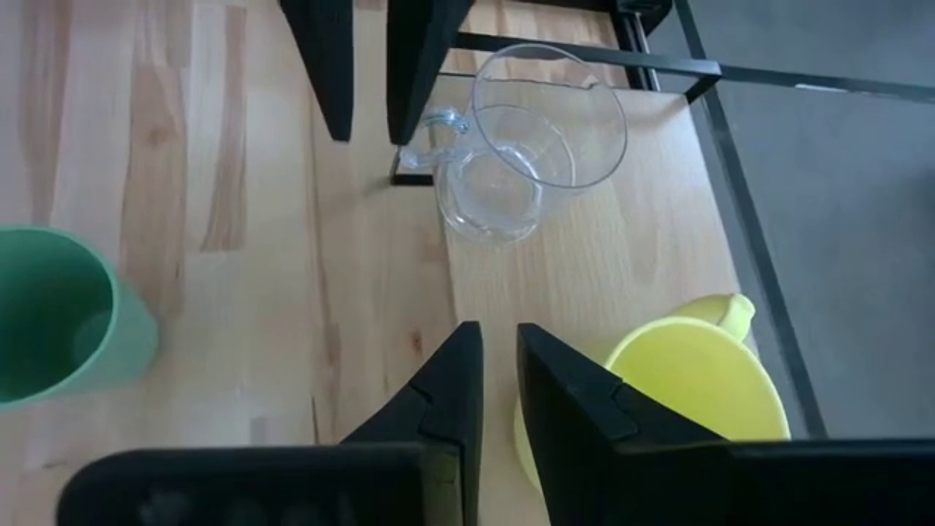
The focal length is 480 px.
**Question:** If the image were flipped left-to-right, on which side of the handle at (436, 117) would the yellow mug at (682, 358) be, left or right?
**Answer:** Left

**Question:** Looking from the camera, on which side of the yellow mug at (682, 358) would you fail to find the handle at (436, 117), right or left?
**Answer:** Right

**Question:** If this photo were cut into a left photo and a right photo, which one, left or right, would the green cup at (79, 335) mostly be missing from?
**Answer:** Right

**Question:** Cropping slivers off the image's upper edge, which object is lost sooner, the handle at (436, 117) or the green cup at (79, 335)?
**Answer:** The handle

